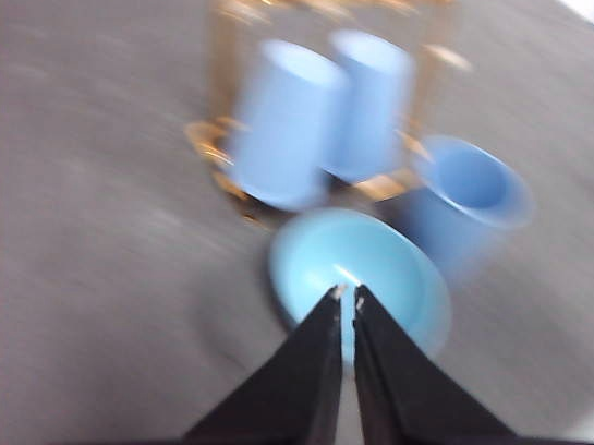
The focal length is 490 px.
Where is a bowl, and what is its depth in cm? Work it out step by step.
Location: (395, 271)
Edge pixels: (276, 235), (443, 342)
Span in the image = √((443 − 276)² + (342 − 235)²) = 198 px
Physical span ≈ 16.9 cm
Depth = focal length × physical span ÷ span in the image = 490 × 16.9 ÷ 198 = 41.8 cm
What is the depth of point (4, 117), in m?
0.468
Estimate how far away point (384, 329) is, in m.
0.097
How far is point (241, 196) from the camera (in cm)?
46.4
